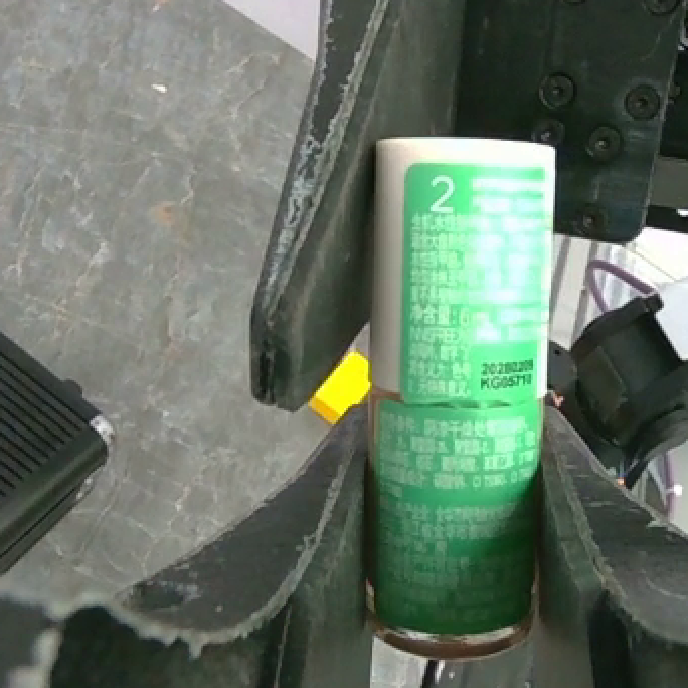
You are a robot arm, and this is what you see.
### Cutting the print down the middle and keeping only the left piece, would you still have most of the white cap at 465,212?
No.

### Is less or more of the white cap at 465,212 found on the photo's left half than on its right half?
Less.

